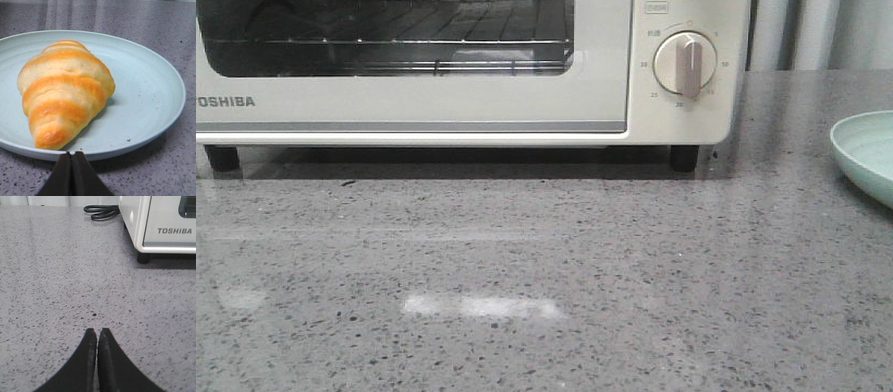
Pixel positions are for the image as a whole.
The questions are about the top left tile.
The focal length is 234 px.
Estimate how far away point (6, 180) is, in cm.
15.5
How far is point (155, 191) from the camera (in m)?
0.152
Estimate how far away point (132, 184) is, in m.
0.156
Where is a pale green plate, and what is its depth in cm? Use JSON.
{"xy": [147, 102], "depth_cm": 22.2}
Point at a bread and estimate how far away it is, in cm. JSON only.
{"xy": [61, 94], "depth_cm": 17.2}
